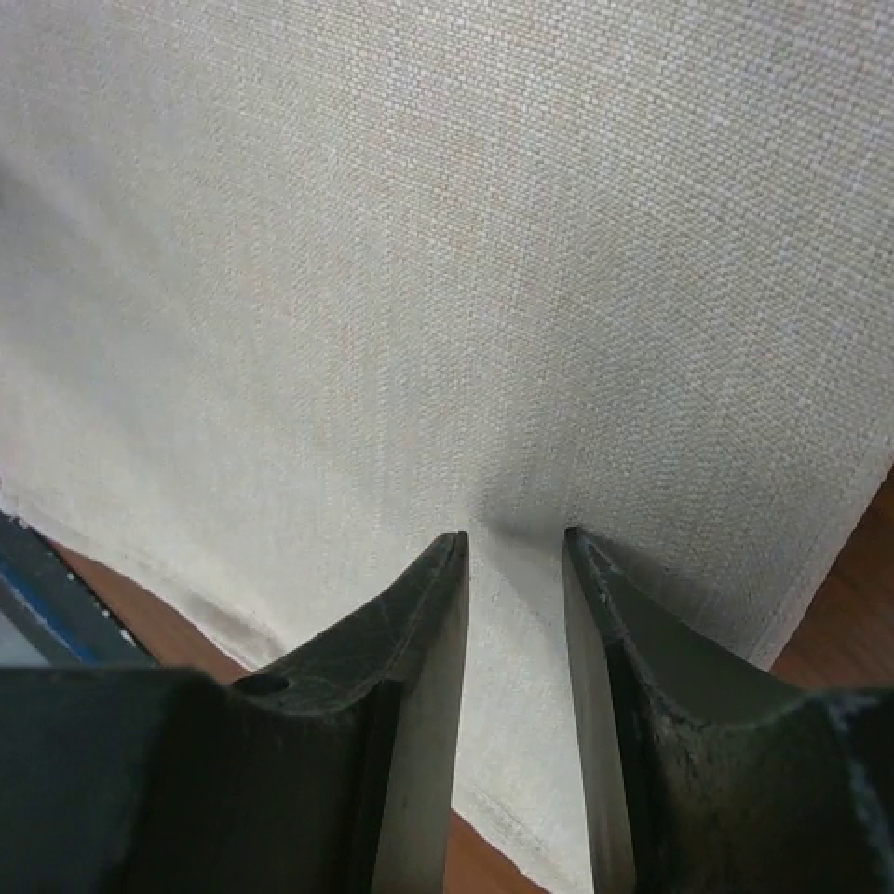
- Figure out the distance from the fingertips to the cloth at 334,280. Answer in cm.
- 6 cm
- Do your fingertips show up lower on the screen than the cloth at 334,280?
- yes
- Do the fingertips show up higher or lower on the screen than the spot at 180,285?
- lower
